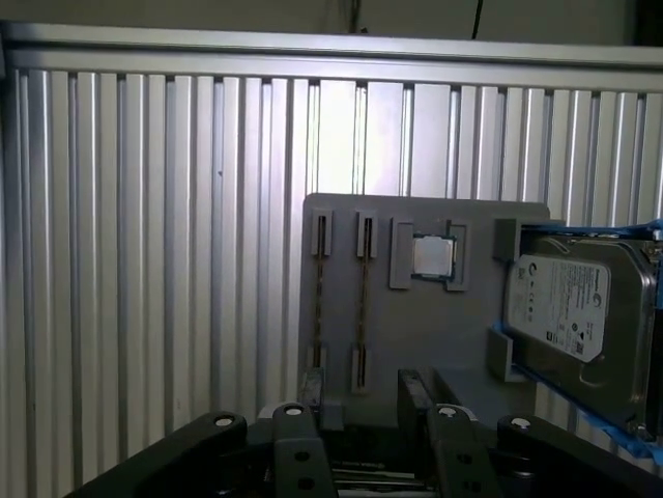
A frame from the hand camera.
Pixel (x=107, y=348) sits 0.352 metres from the camera.
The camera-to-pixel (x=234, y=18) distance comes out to 0.343 metres.
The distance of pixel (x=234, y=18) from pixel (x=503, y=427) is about 0.364 metres.
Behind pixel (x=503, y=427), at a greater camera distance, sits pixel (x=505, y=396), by 0.246 metres.
